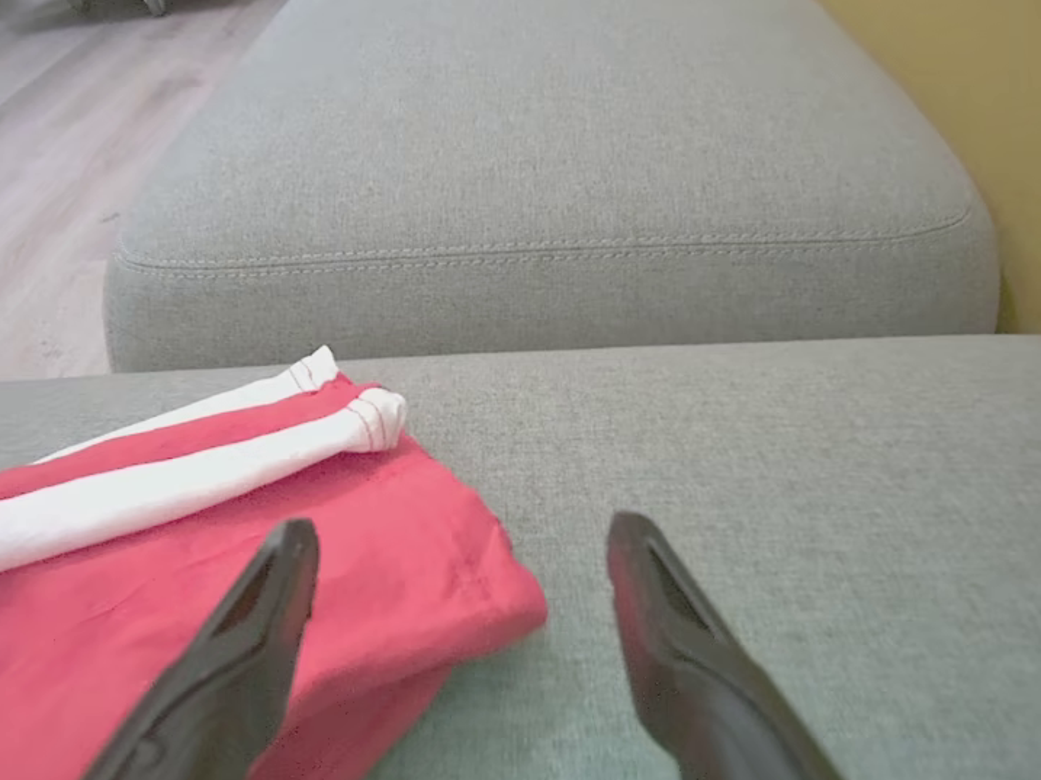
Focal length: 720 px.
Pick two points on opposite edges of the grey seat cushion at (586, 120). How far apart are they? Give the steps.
Real size ≈ 49.7 cm
Edges: (176, 139), (912, 106)
Size in pixels = √((912 - 176)² + (139 - 106)²) = 737 px
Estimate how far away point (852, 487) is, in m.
0.207
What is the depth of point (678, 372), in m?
0.258
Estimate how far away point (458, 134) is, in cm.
44.1
